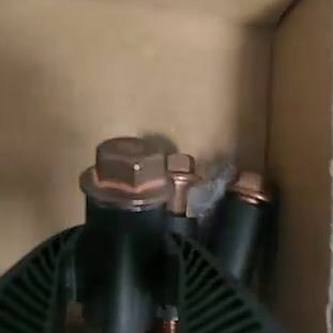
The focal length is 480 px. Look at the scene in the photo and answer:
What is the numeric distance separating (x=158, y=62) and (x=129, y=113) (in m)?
0.03

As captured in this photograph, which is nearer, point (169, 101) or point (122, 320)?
point (122, 320)

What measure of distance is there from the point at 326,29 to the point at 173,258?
0.10 m

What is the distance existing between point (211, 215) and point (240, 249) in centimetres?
1.7

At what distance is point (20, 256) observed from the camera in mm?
183

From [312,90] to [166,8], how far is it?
7.4cm

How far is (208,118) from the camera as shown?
205mm

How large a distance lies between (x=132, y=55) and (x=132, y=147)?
0.10 meters

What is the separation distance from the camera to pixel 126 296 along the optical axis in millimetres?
118

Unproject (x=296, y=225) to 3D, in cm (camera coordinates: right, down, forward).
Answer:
(4.7, 2.1, 17.7)

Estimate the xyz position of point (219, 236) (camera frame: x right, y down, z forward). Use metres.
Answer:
(0.020, 0.026, 0.184)

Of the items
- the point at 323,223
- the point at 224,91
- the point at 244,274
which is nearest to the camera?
the point at 323,223

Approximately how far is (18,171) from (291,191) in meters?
0.10

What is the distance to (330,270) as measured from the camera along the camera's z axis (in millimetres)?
155

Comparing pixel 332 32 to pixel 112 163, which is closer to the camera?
pixel 112 163

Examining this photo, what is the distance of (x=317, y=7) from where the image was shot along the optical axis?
182 mm

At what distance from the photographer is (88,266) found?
0.387ft

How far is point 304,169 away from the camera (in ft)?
0.58

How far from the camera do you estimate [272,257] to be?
0.625ft

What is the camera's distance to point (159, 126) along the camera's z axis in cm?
20.1

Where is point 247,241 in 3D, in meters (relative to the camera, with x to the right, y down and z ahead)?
(0.030, 0.028, 0.183)

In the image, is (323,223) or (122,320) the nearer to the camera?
(122,320)

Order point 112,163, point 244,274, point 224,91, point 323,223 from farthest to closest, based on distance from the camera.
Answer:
point 224,91 → point 244,274 → point 323,223 → point 112,163
